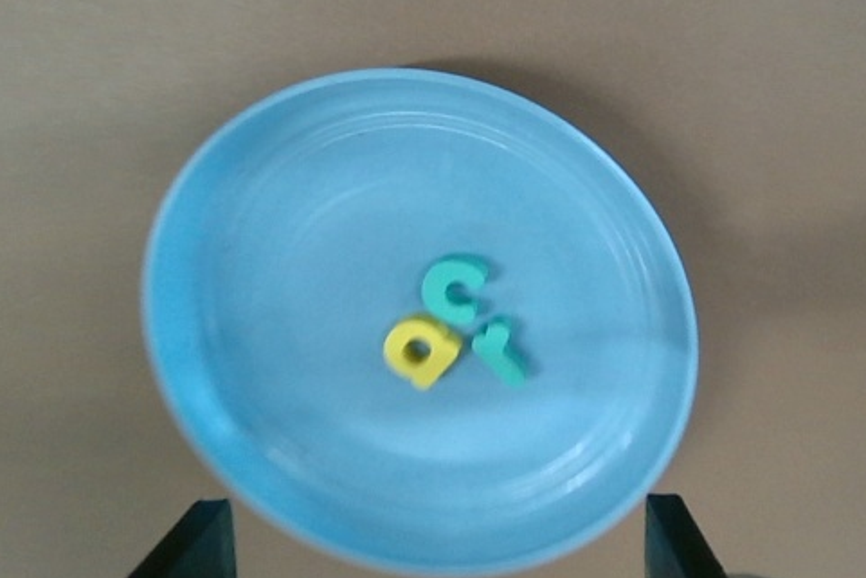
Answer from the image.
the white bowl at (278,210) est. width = not in this picture
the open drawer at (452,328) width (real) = can't see any open drawer
